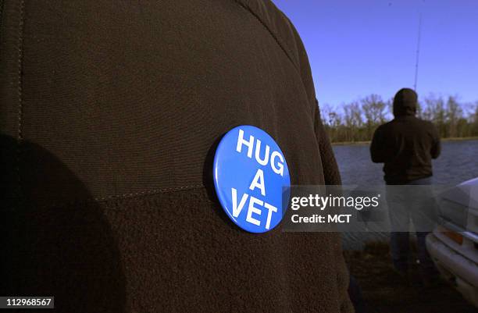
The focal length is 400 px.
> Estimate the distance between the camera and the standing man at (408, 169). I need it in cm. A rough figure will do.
357 cm
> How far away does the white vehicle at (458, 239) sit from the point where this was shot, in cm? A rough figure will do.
282 cm
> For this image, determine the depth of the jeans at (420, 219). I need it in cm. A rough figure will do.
352 cm
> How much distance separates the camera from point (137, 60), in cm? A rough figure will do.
99 cm
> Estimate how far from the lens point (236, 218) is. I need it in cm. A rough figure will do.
102 cm
